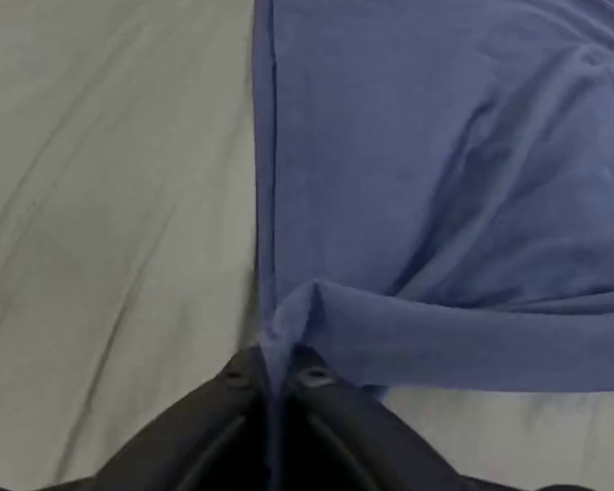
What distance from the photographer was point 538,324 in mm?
164

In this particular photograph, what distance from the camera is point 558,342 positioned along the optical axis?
163mm

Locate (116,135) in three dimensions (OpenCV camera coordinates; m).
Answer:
(-0.103, -0.057, 0.204)

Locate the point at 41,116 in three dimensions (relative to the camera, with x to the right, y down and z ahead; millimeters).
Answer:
(-158, -73, 207)

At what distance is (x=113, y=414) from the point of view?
146 millimetres

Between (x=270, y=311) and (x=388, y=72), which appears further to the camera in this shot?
(x=388, y=72)

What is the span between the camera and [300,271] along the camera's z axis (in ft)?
0.58

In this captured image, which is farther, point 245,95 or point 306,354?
point 245,95

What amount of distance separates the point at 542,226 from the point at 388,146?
89mm

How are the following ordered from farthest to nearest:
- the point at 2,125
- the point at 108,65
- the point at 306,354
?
the point at 108,65 → the point at 2,125 → the point at 306,354

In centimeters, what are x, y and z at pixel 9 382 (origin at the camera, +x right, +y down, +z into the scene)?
(-12.4, 6.4, 14.4)

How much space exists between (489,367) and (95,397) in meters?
0.16

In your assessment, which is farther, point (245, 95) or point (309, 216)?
point (245, 95)

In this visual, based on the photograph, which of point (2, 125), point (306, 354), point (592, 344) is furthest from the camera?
point (2, 125)

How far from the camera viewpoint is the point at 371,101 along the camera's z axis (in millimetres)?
224

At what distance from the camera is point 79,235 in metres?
0.18

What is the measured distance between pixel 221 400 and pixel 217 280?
0.09 meters

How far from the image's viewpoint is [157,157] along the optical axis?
0.20 meters

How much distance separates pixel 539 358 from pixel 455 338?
0.04 meters

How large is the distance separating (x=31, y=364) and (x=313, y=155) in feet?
0.54

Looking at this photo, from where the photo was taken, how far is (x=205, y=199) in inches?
7.55

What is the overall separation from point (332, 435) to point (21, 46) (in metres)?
0.32

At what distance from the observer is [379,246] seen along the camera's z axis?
18.4cm
